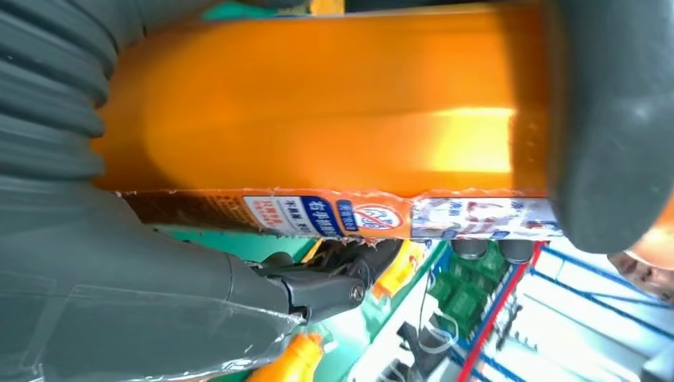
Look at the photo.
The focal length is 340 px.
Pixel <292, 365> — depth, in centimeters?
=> I'd say 43.8 cm.
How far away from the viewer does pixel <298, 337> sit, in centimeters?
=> About 46.2 cm.
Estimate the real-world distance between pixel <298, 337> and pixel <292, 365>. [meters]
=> Roughly 0.036 m in a straight line.
